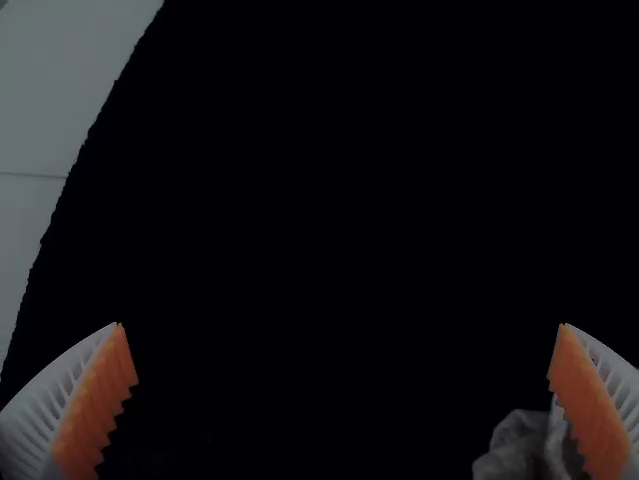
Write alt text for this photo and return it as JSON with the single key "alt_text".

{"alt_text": "A dim view between two ribbed gripper fingers with orange pads, over a large black area with a pale tiled surface at the upper left."}

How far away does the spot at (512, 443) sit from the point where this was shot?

Approx. 20.3 cm.

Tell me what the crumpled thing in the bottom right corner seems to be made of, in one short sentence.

It seems to be made of soft grey fabric.

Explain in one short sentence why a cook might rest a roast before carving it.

Resting lets the juices settle so that fewer run out when the meat is cut.

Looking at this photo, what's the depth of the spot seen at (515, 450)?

Approx. 19.8 cm.

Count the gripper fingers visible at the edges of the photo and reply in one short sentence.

There are two gripper fingers visible.

